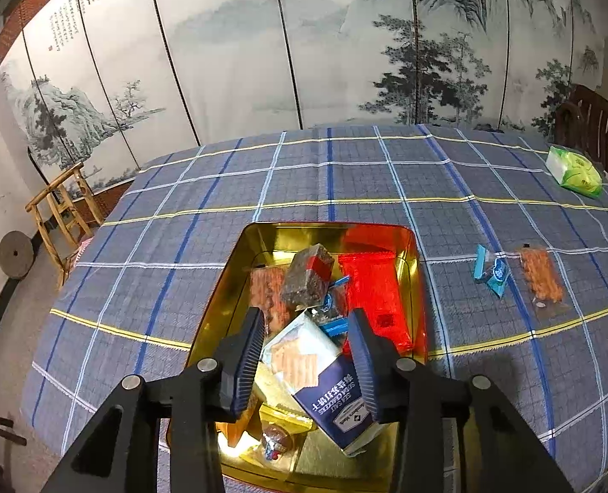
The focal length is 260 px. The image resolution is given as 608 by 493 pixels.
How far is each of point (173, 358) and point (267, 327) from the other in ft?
0.362

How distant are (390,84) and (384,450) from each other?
3.610ft

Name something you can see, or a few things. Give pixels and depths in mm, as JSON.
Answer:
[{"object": "red label", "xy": [321, 267], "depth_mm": 239}, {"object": "red packet", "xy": [373, 295], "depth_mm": 235}, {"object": "blue-white cracker pack", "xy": [320, 368], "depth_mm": 187}, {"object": "gold-lined snack tin", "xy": [239, 257], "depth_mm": 259}]

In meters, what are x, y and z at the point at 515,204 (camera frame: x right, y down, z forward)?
(0.331, -0.067, 0.309)

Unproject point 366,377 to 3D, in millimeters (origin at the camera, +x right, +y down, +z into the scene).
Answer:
(21, 43, 77)

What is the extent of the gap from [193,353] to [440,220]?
317mm

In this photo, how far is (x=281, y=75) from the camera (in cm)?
87.6

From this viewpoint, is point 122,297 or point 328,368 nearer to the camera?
point 328,368

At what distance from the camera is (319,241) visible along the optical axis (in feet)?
0.919

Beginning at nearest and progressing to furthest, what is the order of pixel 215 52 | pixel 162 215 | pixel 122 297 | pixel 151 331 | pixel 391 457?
pixel 391 457 → pixel 151 331 → pixel 122 297 → pixel 162 215 → pixel 215 52

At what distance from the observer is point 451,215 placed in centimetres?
31.2

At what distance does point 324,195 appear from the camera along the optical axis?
0.374m

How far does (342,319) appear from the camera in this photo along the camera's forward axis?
21.5cm

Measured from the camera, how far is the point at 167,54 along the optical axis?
77.5 cm

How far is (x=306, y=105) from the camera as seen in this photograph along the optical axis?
0.972 metres

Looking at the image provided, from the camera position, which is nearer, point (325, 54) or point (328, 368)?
point (328, 368)

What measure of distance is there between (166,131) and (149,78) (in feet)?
0.980

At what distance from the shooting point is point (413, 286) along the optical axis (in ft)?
0.725
